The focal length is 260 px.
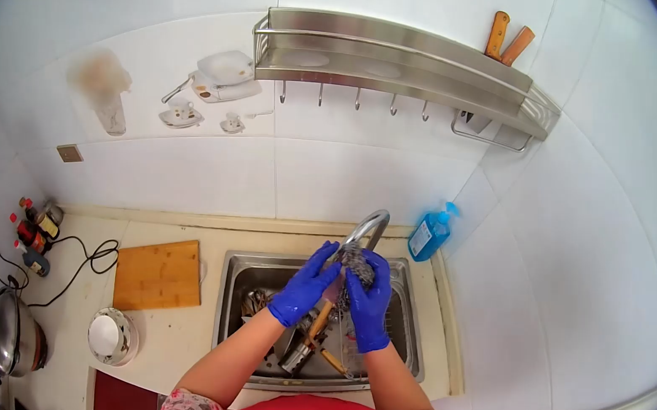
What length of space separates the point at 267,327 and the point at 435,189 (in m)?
0.641

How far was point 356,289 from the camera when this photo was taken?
377 millimetres

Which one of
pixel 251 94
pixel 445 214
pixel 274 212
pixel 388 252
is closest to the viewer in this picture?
pixel 251 94

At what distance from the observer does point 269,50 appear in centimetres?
40.4

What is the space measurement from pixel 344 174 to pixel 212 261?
0.492m

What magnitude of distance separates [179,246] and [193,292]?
0.174 meters

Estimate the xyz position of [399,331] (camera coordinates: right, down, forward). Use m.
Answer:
(0.234, 0.404, 0.741)

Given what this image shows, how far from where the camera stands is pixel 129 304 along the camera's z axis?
1.984 feet

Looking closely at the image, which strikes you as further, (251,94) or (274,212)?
(274,212)

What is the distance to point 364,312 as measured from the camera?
37.0 centimetres

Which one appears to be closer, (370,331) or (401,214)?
(370,331)

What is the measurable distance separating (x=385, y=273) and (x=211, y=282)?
568mm

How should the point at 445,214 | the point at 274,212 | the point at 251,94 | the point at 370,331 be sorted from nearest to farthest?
the point at 370,331 → the point at 251,94 → the point at 445,214 → the point at 274,212

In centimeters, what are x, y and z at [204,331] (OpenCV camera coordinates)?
(-35.4, 36.4, 62.2)

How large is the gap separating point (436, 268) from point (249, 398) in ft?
2.381

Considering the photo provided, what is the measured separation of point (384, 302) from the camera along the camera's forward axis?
1.223 ft

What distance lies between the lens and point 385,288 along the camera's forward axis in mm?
378

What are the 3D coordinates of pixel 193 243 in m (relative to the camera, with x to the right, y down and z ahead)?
(-0.446, 0.126, 0.774)

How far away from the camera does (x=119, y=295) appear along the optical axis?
60.9 cm

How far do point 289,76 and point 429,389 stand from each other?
84.0cm

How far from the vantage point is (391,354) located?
0.358m

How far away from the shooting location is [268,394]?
54.3cm
